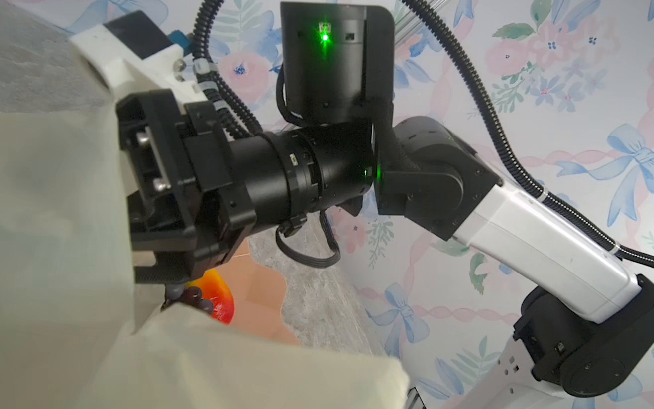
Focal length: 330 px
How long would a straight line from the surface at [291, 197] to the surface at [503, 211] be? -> 6.3 inches
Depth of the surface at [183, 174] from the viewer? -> 6.3 inches
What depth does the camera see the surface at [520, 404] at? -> 13.9 inches
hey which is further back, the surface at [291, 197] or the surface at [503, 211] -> the surface at [503, 211]
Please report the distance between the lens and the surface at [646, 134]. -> 23.7 inches
